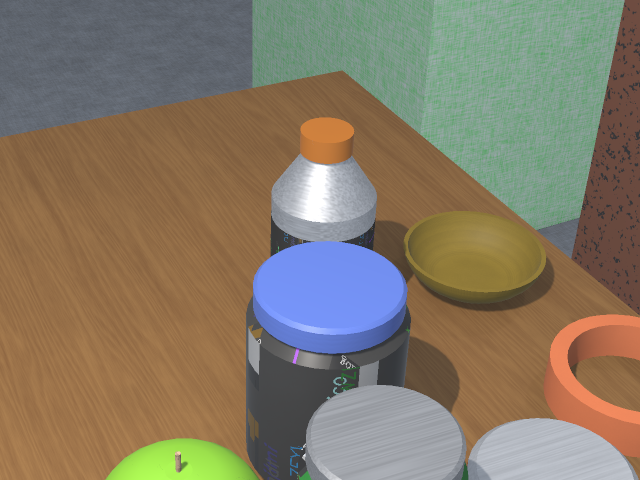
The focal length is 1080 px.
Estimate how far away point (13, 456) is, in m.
0.572
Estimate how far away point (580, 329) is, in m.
0.642
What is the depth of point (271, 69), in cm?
259.0
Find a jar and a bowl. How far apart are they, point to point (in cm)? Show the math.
Jar: pixel (317, 342), depth ≈ 49.5 cm
Bowl: pixel (474, 256), depth ≈ 73.6 cm
Difference across the image ≈ 11.2 cm
Depth difference = 73.6 − 49.5 = 24.1 cm
Total distance = √(difference across the image² + depth difference²) = √(11.2² + 24.1²) = 26.6 cm
